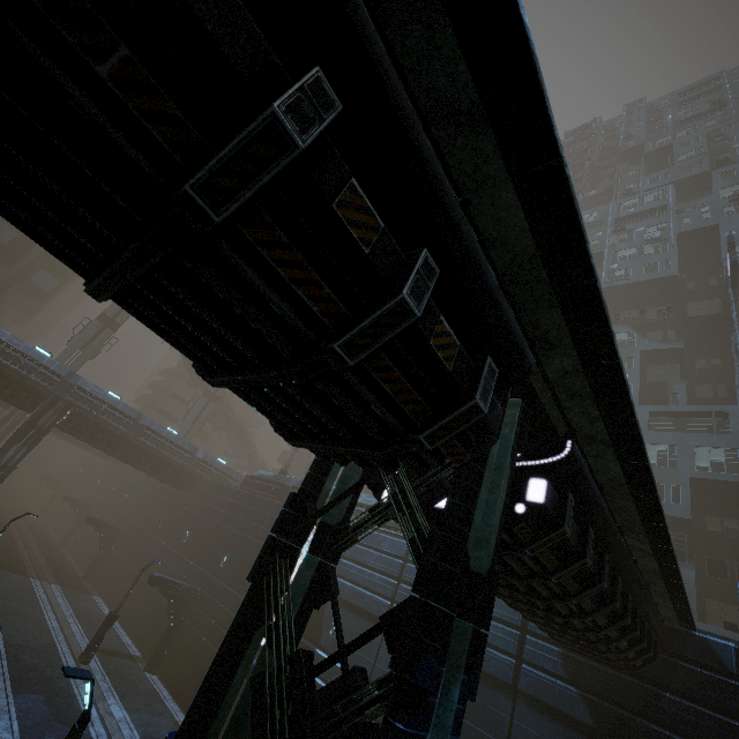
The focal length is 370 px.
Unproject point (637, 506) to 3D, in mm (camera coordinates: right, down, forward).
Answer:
(4975, 2536, 6848)

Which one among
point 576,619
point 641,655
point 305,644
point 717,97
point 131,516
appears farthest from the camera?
point 717,97

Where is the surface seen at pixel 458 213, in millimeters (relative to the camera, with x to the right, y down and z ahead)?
(748, -1308, 3088)

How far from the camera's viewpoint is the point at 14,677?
1669 cm

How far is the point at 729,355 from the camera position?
33.5m

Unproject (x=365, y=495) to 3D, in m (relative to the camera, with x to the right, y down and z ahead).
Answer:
(-0.26, 8.12, 23.72)

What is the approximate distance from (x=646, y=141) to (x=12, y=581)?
8493 cm

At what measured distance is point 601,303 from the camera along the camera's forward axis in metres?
3.75

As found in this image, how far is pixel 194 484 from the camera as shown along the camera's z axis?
3544cm

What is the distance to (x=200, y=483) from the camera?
115 ft

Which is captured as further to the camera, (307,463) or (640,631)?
(307,463)

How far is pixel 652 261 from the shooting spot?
1393 inches

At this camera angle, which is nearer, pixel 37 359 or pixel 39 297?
pixel 37 359

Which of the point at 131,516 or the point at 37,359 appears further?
the point at 131,516

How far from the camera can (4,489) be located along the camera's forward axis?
63.1 meters

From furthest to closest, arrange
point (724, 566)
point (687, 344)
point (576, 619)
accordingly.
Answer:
1. point (687, 344)
2. point (724, 566)
3. point (576, 619)

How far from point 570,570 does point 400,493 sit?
11.8 feet

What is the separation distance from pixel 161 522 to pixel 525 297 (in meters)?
40.3

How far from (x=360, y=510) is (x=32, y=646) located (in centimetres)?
1886

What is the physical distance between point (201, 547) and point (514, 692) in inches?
954

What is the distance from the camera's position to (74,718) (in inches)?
626

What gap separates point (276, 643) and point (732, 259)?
38.7 m

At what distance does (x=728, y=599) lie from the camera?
957 inches
